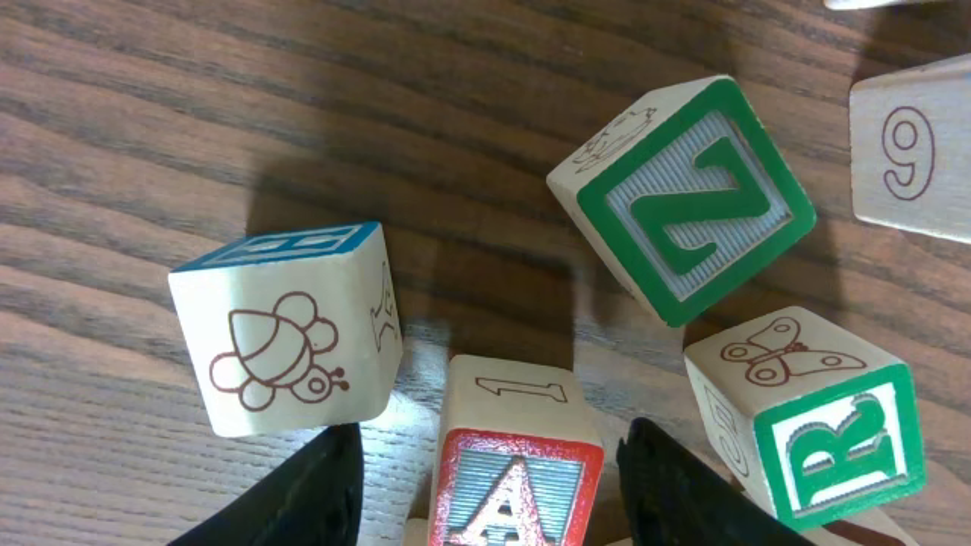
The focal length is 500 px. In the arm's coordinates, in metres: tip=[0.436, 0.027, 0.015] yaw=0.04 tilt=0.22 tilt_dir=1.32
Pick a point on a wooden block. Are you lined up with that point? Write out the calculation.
Wooden block: at (521, 452)
Where the gripper would land: (483, 447)
Offset right in the image ≈ 0.006 m
Offset up in the image ≈ 0.004 m
Image right, in the arm's axes = (cos(yaw), sin(yaw)) = (cos(0.04), sin(0.04)) = (0.999, 0.040)
Image up, in the arm's axes = (-sin(yaw), cos(yaw)) = (-0.040, 0.999)
Move = offset right × image right + offset up × image up = 0.006 × (0.999, 0.040) + 0.004 × (-0.040, 0.999) = (0.006, 0.004) m
New position = tip + move = (0.436, 0.027) + (0.006, 0.004) = (0.442, 0.031) m
Length of the move = √(0.006² + 0.004²) = 0.007 m
Lined up (within 0.02 m)? 0.007 < 0.02, so yes
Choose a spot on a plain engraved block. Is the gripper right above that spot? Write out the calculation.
Plain engraved block: at (908, 105)
Where the gripper would land: (483, 447)
Offset right in the image ≈ 0.078 m
Offset up in the image ≈ 0.065 m
Image right, in the arm's axes = (cos(yaw), sin(yaw)) = (cos(0.04), sin(0.04)) = (0.999, 0.040)
Image up, in the arm's axes = (-sin(yaw), cos(yaw)) = (-0.040, 0.999)
Move = offset right × image right + offset up × image up = 0.078 × (0.999, 0.040) + 0.065 × (-0.040, 0.999) = (0.075, 0.068) m
New position = tip + move = (0.436, 0.027) + (0.075, 0.068) = (0.511, 0.095) m
Length of the move = √(0.075² + 0.068²) = 0.101 m
Lined up (within 0.02 m)? 0.101 ≥ 0.02, so no
